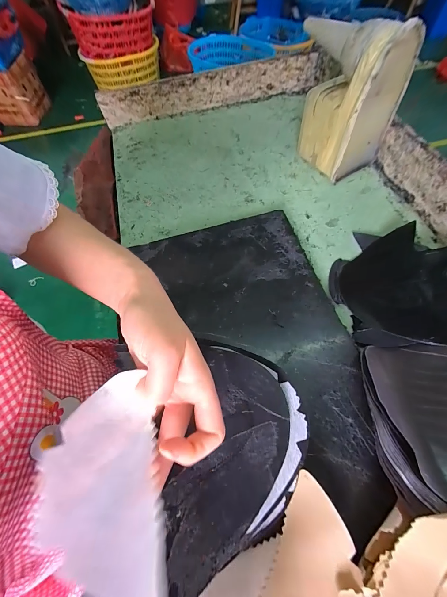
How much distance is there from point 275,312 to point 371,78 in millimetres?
355

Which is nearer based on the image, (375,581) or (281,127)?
(375,581)

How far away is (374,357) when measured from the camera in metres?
0.322

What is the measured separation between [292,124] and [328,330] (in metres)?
0.525

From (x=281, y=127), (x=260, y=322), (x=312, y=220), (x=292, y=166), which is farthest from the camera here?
(x=281, y=127)

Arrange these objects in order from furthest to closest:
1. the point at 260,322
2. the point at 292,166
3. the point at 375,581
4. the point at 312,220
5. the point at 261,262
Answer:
the point at 292,166 → the point at 312,220 → the point at 261,262 → the point at 260,322 → the point at 375,581

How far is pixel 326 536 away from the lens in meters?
0.225

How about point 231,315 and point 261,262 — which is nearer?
point 231,315

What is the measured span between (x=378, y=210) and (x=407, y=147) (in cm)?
11.9

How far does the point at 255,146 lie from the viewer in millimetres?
569

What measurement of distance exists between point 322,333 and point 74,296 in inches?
49.01

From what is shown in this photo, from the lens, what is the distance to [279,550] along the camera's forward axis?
0.232 metres

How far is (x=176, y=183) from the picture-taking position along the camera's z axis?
51.4 centimetres

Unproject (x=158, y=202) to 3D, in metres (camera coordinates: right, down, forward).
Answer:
(-0.129, -0.189, 0.495)

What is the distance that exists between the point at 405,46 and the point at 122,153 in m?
0.552

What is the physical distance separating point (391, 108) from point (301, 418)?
524 mm

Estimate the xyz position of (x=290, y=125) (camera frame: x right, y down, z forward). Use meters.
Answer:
(0.159, -0.411, 0.594)

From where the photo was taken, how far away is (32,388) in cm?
19.6

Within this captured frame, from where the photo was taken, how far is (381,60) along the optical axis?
1.102ft

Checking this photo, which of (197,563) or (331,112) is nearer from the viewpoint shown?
(197,563)

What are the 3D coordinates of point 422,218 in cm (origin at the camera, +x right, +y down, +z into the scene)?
(35.4, -14.2, 44.4)

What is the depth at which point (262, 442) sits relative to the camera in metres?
0.226

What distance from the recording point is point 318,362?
31.4 cm
